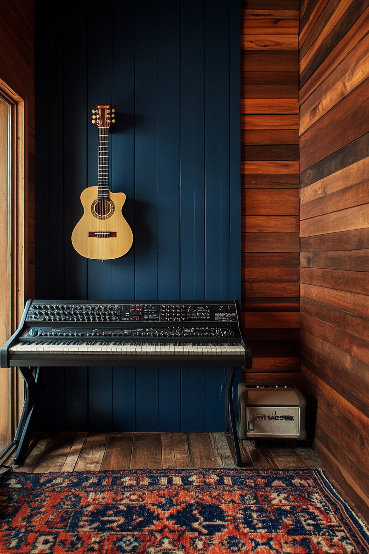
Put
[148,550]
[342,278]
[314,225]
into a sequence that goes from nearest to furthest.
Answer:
[148,550] → [342,278] → [314,225]

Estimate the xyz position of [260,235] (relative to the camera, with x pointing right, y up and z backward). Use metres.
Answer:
(0.55, 0.29, -2.52)

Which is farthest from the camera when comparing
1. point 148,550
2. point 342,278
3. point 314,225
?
point 314,225

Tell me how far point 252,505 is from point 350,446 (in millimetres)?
572

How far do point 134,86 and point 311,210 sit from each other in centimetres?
149

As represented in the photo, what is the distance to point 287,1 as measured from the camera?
2.48 metres

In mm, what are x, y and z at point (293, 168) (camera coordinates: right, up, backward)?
(770, 770, -2502)

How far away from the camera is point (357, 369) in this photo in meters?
1.72

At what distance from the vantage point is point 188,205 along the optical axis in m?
2.48

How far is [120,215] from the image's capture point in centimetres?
233

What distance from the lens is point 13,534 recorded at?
155 centimetres

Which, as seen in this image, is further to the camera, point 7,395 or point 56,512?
point 7,395

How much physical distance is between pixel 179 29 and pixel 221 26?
0.95ft

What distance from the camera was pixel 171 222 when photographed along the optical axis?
2.48m

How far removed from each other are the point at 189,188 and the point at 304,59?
115cm

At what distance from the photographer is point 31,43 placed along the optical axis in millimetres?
2385

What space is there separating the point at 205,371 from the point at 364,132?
5.68 ft

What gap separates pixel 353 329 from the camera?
1.77 m

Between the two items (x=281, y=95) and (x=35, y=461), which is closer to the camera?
(x=35, y=461)

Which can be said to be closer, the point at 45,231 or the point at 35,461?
the point at 35,461

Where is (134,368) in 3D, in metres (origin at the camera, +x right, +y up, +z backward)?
(-0.35, -0.64, -2.49)

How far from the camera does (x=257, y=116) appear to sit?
98.4 inches

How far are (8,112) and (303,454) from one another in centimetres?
286
